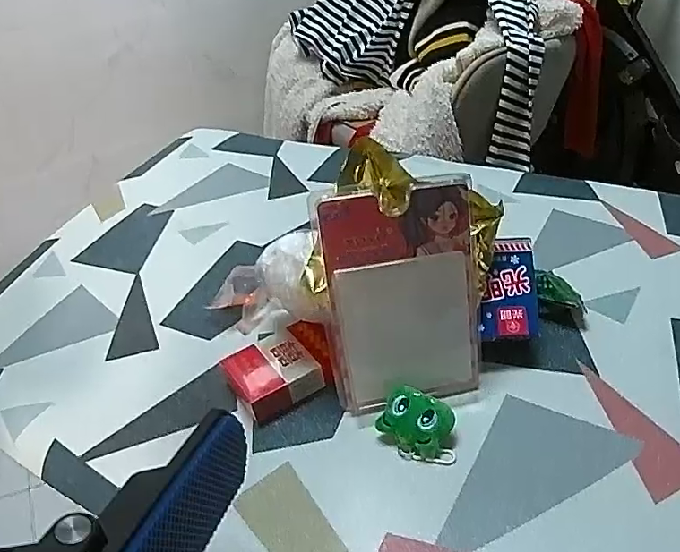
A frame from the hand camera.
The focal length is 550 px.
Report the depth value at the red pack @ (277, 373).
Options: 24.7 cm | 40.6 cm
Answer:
40.6 cm
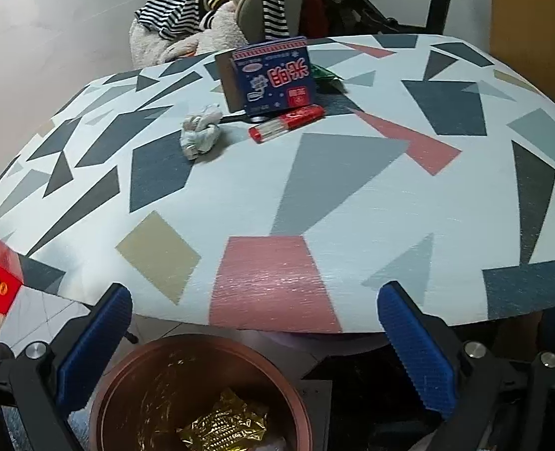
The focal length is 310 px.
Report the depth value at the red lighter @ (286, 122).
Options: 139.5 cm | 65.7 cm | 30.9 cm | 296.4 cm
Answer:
30.9 cm
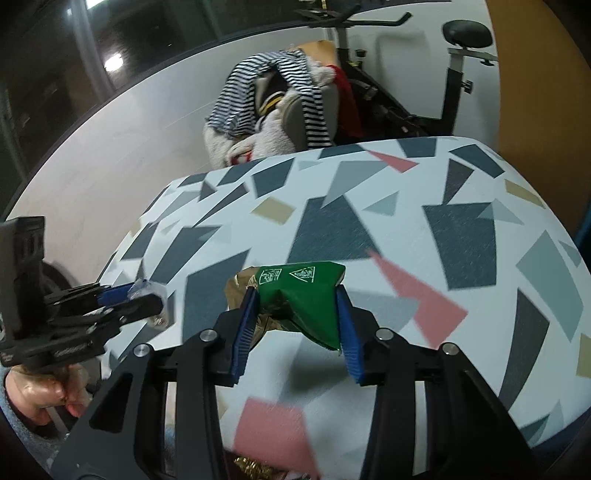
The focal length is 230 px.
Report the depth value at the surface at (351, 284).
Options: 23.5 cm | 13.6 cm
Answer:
23.5 cm
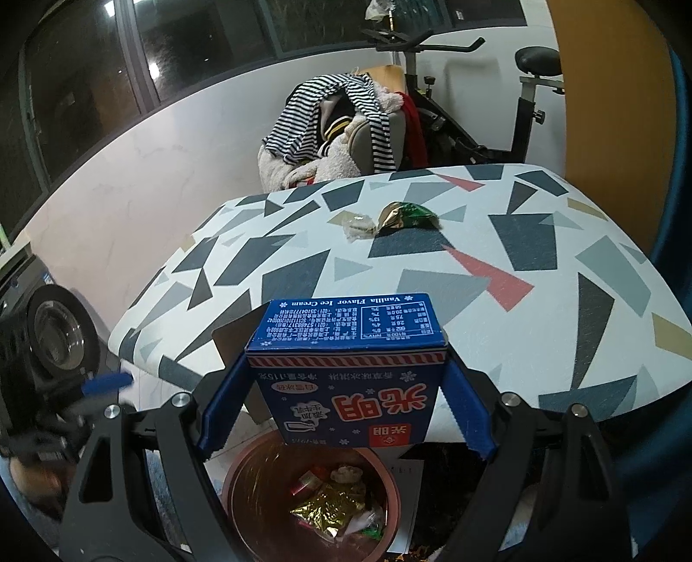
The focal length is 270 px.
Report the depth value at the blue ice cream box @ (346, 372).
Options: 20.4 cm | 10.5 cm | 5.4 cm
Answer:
10.5 cm
